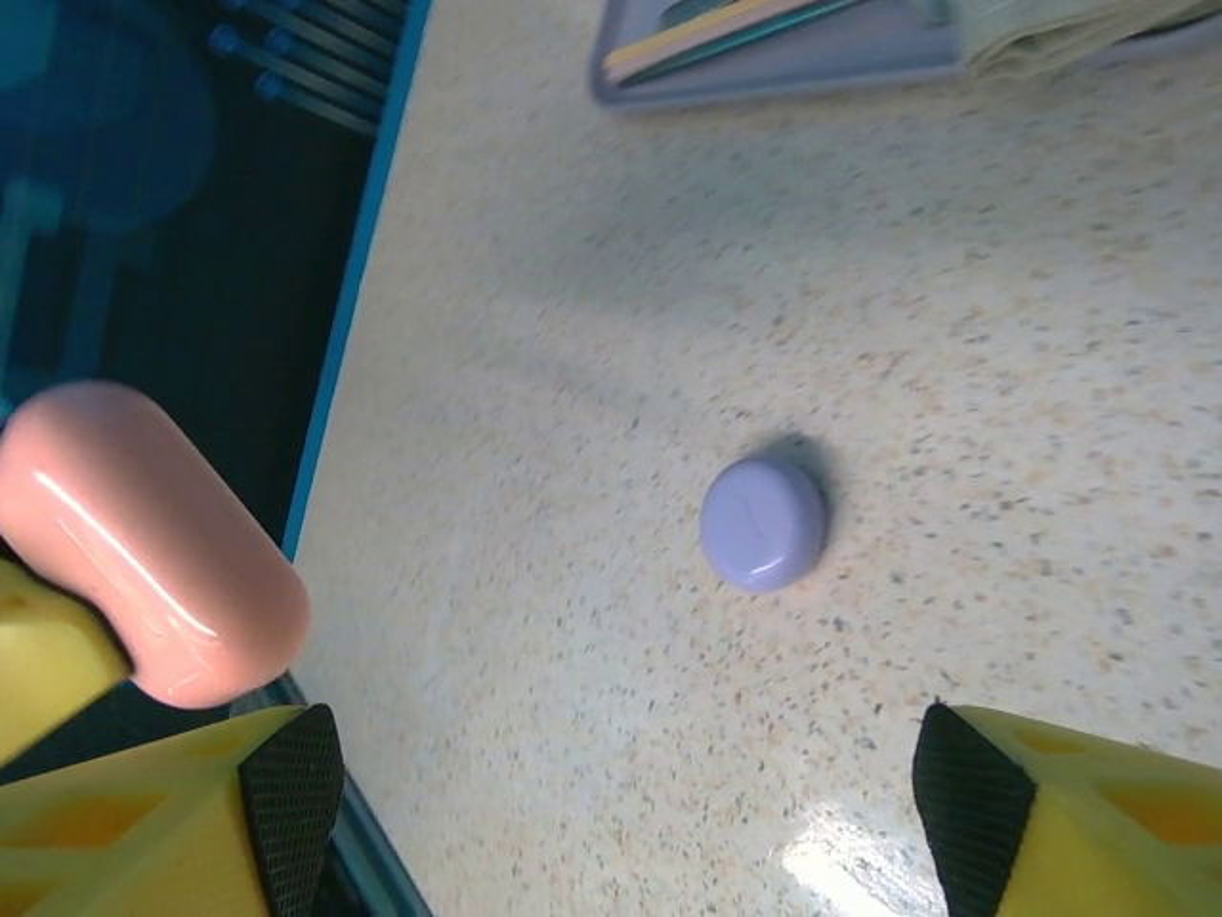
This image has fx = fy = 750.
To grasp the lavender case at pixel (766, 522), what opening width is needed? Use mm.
47 millimetres

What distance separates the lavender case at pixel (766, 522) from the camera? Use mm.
258 millimetres

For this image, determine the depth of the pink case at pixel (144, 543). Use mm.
114 millimetres

